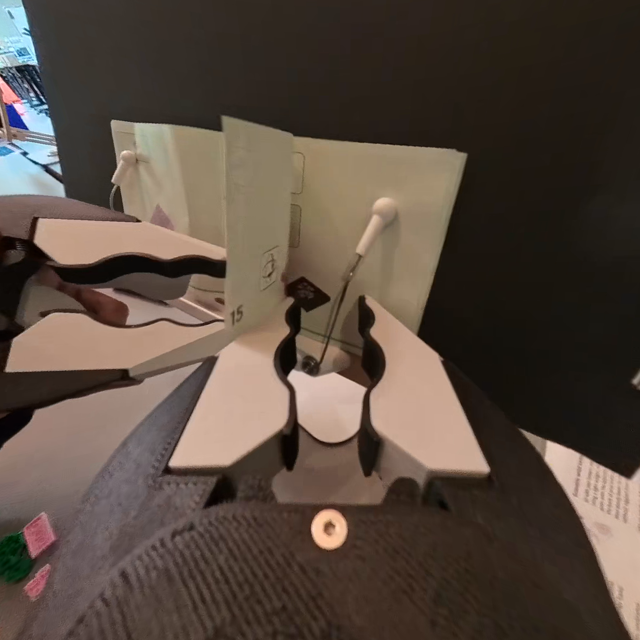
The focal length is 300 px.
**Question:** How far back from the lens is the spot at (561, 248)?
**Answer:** 10.0 centimetres.

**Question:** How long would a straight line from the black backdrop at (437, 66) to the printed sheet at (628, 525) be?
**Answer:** 31.3 centimetres.

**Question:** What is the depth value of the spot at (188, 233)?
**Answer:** 20.6 centimetres.

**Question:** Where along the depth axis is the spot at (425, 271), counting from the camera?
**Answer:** 12.9 centimetres.

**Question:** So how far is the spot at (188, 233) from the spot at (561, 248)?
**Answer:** 20.6 centimetres.

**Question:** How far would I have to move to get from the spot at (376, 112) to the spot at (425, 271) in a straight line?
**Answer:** 6.7 centimetres.

